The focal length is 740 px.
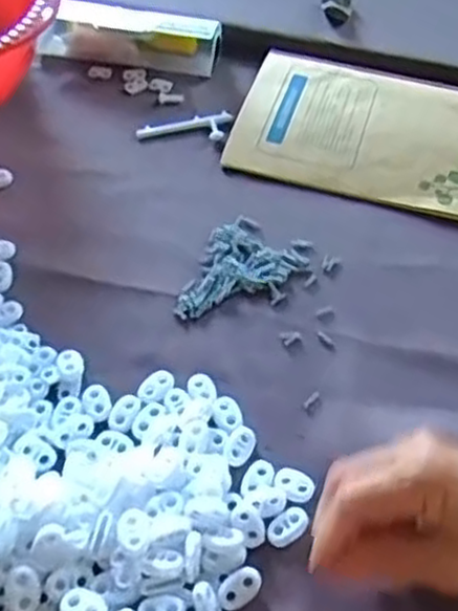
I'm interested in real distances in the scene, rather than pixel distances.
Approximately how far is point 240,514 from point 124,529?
5.9 centimetres

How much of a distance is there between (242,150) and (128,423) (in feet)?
0.756

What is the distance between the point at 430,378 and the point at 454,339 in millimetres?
36

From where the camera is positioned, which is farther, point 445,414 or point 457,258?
point 457,258

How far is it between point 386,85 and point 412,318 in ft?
0.753

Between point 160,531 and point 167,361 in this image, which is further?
point 167,361

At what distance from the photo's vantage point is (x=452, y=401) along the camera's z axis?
45.4 cm

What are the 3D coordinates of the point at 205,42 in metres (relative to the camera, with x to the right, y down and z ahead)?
(-0.021, -0.234, 0.642)

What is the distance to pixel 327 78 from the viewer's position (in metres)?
0.618

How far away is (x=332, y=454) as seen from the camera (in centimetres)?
44.0

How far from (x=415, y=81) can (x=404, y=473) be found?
1.277 ft

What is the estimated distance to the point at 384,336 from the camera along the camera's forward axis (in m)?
0.483

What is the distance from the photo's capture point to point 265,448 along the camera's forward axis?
44.2 cm

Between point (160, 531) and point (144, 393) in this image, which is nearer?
point (160, 531)

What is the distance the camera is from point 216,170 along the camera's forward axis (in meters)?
0.574

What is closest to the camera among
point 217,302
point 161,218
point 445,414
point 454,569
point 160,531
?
point 454,569

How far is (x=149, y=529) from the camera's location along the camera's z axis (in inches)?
15.84

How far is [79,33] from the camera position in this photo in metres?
0.647

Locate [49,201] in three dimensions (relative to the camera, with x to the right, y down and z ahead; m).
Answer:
(-0.129, -0.078, 0.565)

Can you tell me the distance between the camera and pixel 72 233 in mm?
545

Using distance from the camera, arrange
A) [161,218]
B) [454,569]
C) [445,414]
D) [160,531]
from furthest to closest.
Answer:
[161,218] → [445,414] → [160,531] → [454,569]

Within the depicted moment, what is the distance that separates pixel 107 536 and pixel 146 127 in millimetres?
323

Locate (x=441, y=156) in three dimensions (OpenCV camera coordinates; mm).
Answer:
(169, -118, 563)
